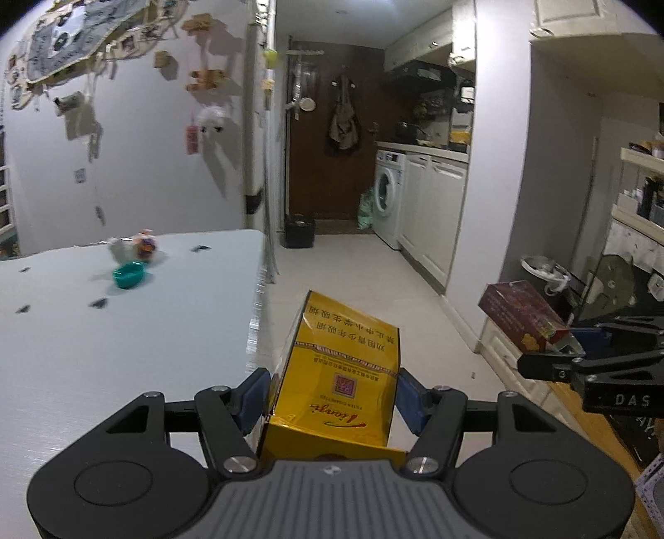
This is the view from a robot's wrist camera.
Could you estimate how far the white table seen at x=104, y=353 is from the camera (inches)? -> about 9.1 inches
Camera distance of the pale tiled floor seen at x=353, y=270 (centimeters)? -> about 221.0 centimeters
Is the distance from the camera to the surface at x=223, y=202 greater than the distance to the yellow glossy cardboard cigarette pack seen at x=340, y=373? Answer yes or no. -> yes
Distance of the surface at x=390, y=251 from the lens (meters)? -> about 2.587 meters
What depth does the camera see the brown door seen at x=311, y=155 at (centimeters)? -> about 281.2 centimeters
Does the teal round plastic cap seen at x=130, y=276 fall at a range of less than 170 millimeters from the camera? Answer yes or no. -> no
